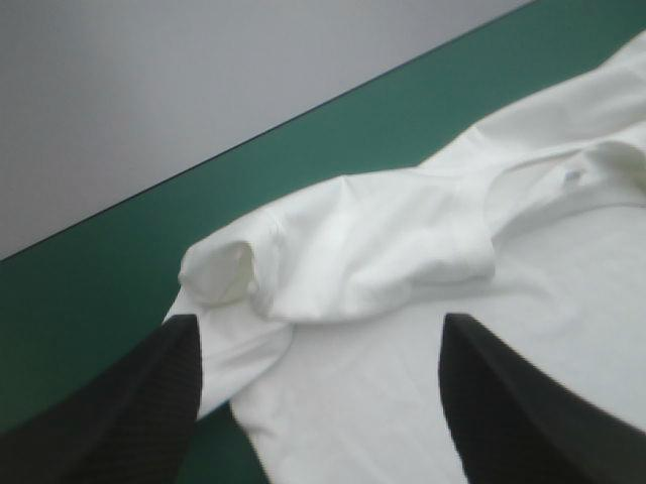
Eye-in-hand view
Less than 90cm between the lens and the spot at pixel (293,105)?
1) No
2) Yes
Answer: 2
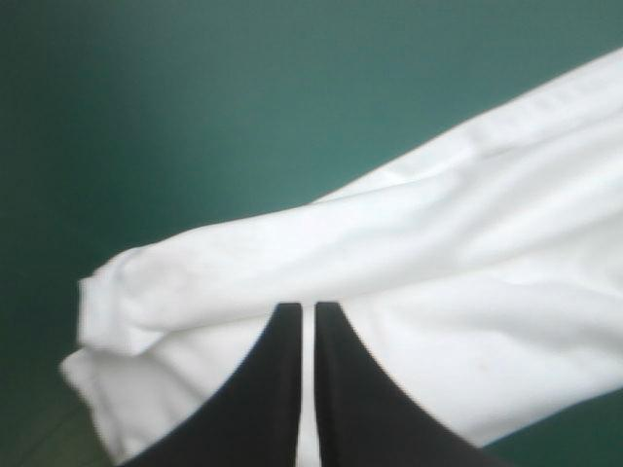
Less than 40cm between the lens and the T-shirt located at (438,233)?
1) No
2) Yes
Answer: 2
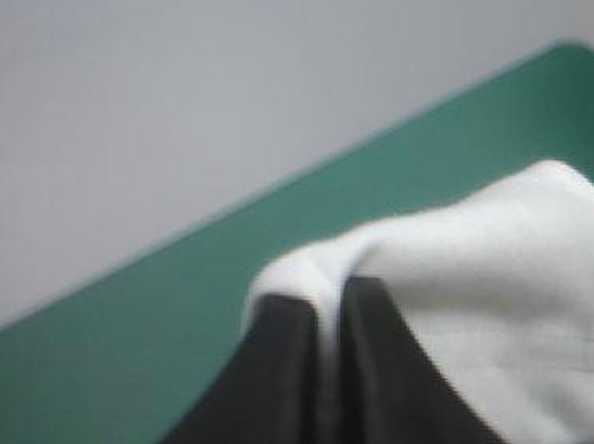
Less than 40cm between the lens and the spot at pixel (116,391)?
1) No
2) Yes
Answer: 1
